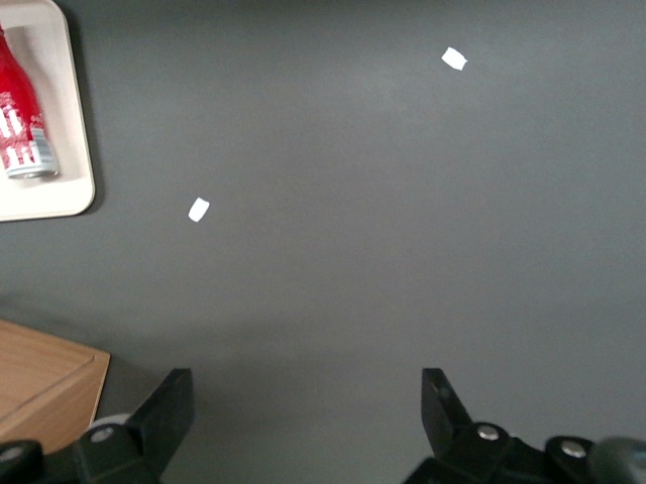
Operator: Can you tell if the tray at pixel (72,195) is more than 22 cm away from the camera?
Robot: Yes.
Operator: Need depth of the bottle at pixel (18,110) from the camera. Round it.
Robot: 46 cm.
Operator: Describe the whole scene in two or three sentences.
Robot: A plain grey surface fills most of the view, with two small white pieces lying on it. A red bottle-shaped container rests on a pale tray at the upper left, and part of a light brown wooden object shows at the lower left. Black gripper fingers reach in from the bottom edge on both sides.
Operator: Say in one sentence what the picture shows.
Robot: The picture shows a grey surface seen past a black gripper, with a red container on a pale tray, a wooden object and two small white pieces.
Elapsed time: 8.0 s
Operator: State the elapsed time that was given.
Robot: 8.0 s
